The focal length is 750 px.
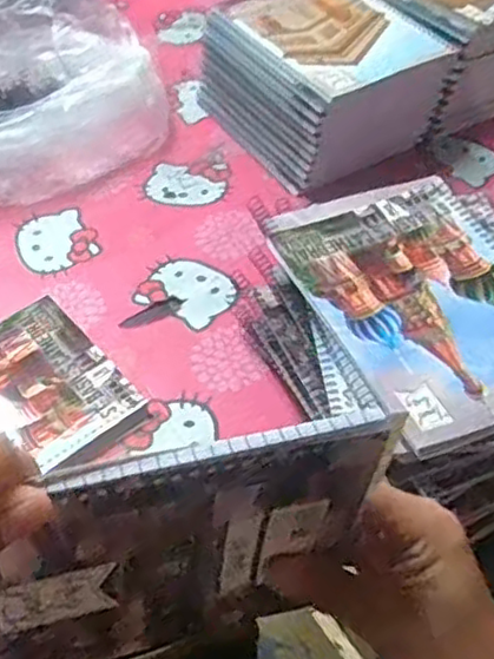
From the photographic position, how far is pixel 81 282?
2.186 feet

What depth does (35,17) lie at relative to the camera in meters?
0.775

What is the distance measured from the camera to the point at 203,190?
75.1 centimetres

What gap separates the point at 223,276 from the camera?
66.7cm

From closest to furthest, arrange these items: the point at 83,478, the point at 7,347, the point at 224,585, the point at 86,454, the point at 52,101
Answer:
the point at 83,478, the point at 224,585, the point at 86,454, the point at 7,347, the point at 52,101

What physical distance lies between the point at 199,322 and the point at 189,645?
32.6 cm

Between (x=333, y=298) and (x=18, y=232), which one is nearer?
(x=333, y=298)

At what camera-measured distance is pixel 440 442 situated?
449 mm

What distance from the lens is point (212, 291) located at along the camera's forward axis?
65.9 cm

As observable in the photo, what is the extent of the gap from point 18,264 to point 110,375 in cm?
16.8

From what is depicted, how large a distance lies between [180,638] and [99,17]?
0.656m

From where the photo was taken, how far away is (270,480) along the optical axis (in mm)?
273

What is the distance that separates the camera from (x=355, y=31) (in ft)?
2.362

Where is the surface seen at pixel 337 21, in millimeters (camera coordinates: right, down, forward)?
(89, -303, 739)

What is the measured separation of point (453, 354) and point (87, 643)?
288 mm

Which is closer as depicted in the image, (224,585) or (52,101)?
(224,585)

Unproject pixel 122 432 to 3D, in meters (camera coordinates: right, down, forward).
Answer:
(-0.095, 0.078, 0.568)

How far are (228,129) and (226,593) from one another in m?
0.569

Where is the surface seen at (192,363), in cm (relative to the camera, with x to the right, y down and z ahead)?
(-4.5, 2.8, 61.2)

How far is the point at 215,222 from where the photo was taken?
0.721 m

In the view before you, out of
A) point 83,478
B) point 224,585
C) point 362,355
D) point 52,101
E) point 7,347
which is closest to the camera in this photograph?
point 83,478

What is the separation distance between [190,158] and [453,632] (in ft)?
1.858
